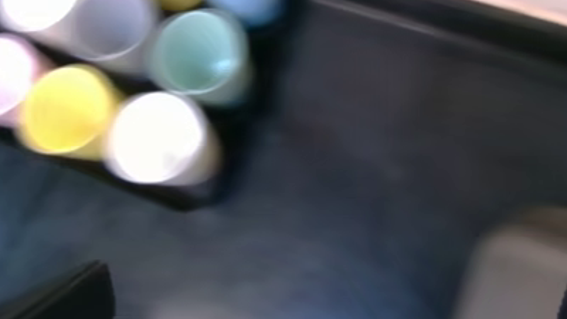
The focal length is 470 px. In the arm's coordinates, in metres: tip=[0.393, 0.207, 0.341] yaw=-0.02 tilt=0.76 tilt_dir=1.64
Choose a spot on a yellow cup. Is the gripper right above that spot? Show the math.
Yellow cup: pixel (74, 99)
Spot straight below the gripper: (372, 261)
Error right in the image: about -0.247 m
Error up in the image: about 0.124 m
Image right, in the arm's axes = (cos(yaw), sin(yaw)) = (cos(-0.02), sin(-0.02)) = (1.000, -0.020)
Image up, in the arm's axes = (-sin(yaw), cos(yaw)) = (0.020, 1.000)
Move = error right * image right + error up * image up = -0.247 * (1.000, -0.020) + 0.124 * (0.020, 1.000) = (-0.245, 0.129) m
Goal = tip + move = (0.393, 0.207) + (-0.245, 0.129) = (0.148, 0.336) m
Length of the move = sqrt((-0.245)^2 + 0.129^2) = 0.277 m
Lined up (within 0.02 m)? 0.277 >= 0.02, so no
